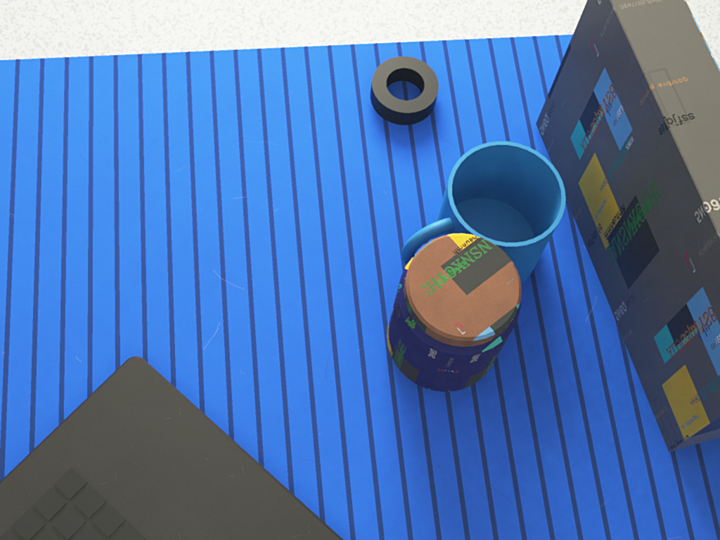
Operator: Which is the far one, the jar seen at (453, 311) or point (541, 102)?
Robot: point (541, 102)
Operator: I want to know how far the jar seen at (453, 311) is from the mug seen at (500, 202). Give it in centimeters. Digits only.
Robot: 18
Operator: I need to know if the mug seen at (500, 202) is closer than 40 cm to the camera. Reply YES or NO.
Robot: NO
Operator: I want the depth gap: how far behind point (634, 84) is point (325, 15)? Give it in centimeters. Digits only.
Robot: 102
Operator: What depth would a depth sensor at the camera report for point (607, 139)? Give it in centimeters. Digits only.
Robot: 73
